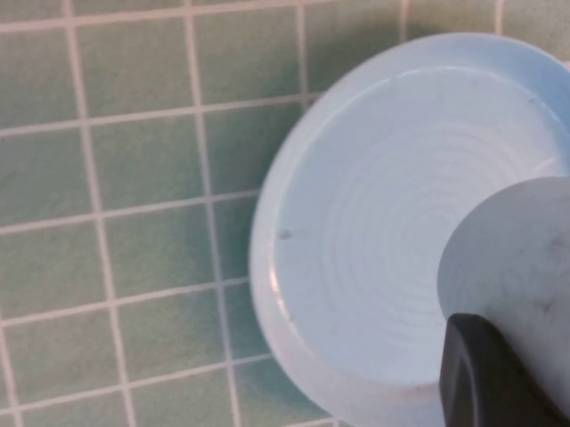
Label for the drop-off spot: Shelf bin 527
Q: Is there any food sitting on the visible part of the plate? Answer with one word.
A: No
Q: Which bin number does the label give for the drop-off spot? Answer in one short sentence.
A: The label gives bin 527.
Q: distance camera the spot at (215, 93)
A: It's roughly 25.3 cm from the lens.
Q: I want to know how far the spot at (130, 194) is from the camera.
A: It's 25.1 cm away.
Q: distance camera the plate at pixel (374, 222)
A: Its depth is about 26.8 cm.
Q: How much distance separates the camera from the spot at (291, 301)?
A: Roughly 26.0 cm from the viewpoint.
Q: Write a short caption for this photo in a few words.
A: Pale blue plate on green checked surface
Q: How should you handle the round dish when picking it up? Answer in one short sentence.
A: Grip it gently by the rim and keep it level as you lift.
